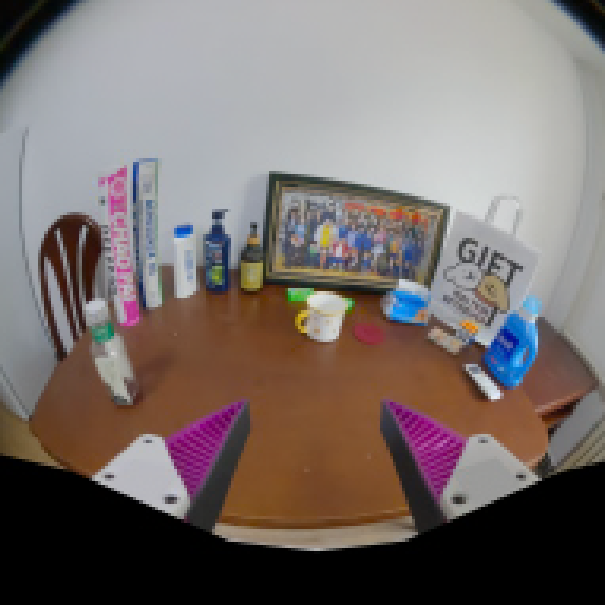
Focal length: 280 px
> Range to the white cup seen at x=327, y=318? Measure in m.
That's 0.619 m.
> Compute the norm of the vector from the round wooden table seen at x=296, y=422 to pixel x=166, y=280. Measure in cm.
Around 62.4 cm, point to point.
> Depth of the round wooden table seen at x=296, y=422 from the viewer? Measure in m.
It's roughly 0.455 m from the lens.
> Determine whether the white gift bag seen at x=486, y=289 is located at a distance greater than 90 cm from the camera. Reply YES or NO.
NO.
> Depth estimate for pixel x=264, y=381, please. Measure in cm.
Pixel x=264, y=381 sits about 53.1 cm away.
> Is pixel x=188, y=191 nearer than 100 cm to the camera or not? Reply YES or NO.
YES.
